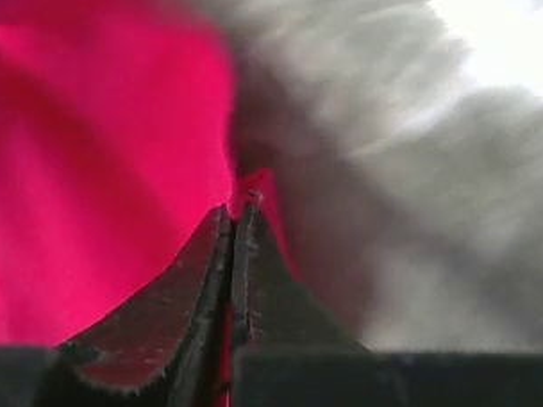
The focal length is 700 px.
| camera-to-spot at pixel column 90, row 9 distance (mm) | 200 |
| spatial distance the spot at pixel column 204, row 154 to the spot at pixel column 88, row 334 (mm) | 103 |
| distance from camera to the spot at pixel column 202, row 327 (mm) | 86 |
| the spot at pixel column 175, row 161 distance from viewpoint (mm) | 194 |
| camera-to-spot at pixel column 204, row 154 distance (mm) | 181 |
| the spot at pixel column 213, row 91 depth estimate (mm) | 174 |
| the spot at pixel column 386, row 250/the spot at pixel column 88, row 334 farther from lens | spot at pixel column 386, row 250 |
